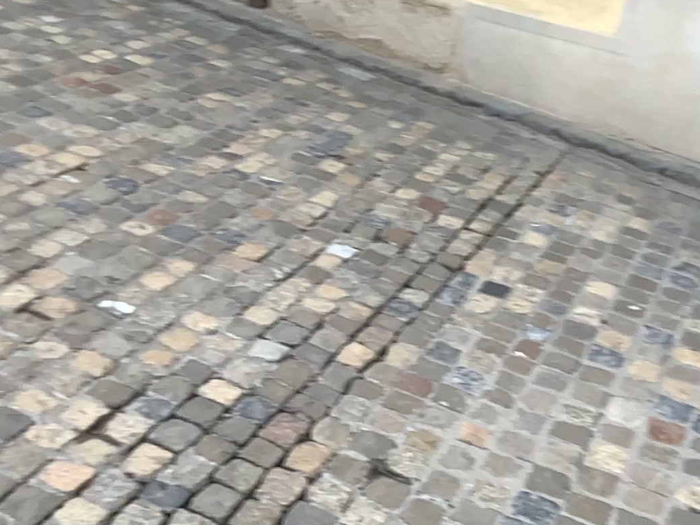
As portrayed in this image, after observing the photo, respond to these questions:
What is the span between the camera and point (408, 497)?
7.14 ft

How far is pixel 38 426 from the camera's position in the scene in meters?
2.16

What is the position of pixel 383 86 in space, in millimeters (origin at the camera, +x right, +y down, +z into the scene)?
(138, -740, 4558)

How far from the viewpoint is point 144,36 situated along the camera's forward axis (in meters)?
4.59

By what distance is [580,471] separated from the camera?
7.67ft

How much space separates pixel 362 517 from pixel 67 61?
262cm

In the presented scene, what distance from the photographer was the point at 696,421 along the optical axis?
260cm

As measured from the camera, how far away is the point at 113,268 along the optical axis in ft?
9.12

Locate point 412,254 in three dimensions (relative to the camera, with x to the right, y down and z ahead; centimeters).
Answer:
(19, -2, 317)

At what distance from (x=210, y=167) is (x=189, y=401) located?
1.28 m

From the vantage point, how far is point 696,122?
4.16 m

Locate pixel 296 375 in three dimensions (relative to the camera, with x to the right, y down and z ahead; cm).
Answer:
(-12, 26, 250)

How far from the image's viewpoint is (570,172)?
4.00 metres

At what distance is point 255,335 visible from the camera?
8.61 feet

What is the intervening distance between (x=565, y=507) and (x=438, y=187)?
1.63m
